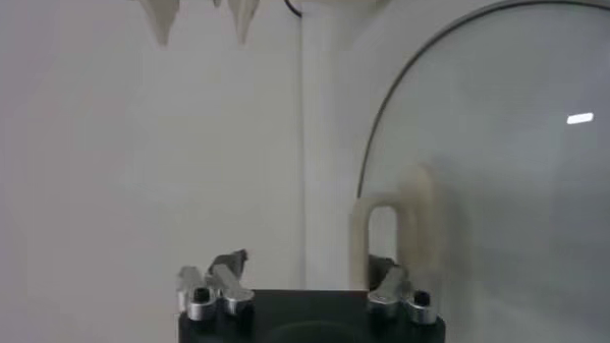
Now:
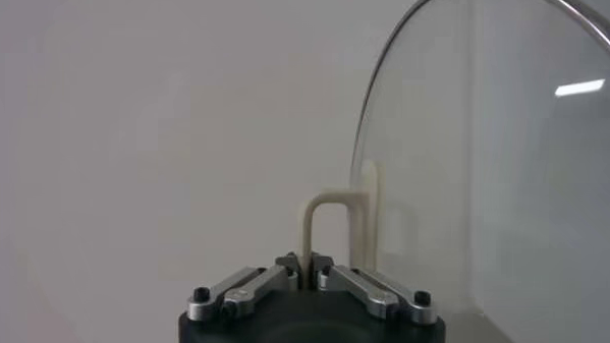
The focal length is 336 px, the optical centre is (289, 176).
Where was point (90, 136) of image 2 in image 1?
out of view
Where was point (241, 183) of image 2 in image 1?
[54, 226]
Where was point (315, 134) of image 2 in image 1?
[141, 174]
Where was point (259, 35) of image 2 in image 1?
[83, 68]
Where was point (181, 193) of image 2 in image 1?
out of view
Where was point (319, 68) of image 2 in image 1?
[147, 107]
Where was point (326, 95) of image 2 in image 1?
[154, 134]
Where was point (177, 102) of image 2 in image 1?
out of view
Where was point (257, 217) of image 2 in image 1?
[71, 264]
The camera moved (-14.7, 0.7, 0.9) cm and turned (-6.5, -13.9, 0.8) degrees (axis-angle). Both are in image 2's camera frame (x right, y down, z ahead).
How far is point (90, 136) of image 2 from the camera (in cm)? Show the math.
In image 1: out of view, so can't triangulate
Depth ~ 60.3 cm
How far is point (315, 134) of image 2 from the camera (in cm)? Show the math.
In image 1: (141, 174)
Lens distortion: small
Without the rotation = (141, 174) rotated by (6.5, 13.9, -0.8) degrees = (230, 138)
Parallax in x = 230 - 315 = -85 px
Pixels from centre = 230 - 289 = -59 px
Depth = (focal length * move right - pixels from centre * move ahead) / parallax = (336 * (-14.7) - (-59) * 0.9) / (-85) = (-4939.2 - (-53.1)) / (-85) = -4886.1 / (-85) = 57.5 cm
